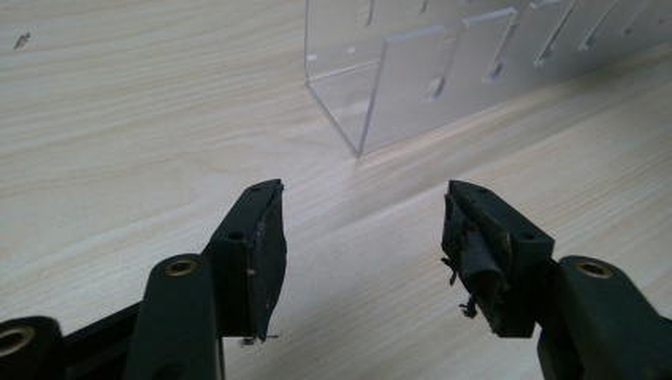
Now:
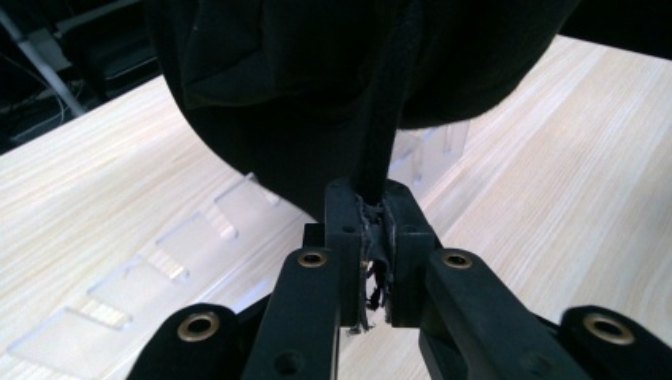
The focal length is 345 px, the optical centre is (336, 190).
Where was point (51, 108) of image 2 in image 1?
out of view
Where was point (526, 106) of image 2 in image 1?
out of view
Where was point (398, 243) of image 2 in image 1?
on the gripper
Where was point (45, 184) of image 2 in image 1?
out of view
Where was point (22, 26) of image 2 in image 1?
out of view
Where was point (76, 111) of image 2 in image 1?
out of view
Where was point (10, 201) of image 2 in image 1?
out of view
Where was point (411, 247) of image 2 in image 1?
on the gripper
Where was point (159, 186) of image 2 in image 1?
out of view
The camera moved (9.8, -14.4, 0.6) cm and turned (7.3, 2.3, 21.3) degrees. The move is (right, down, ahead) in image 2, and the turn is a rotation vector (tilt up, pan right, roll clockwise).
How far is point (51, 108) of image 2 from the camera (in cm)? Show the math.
In image 1: out of view, so can't triangulate
Depth: about 147.5 cm
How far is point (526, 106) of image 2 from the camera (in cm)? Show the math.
In image 1: out of view, so can't triangulate
Depth: about 33.5 cm
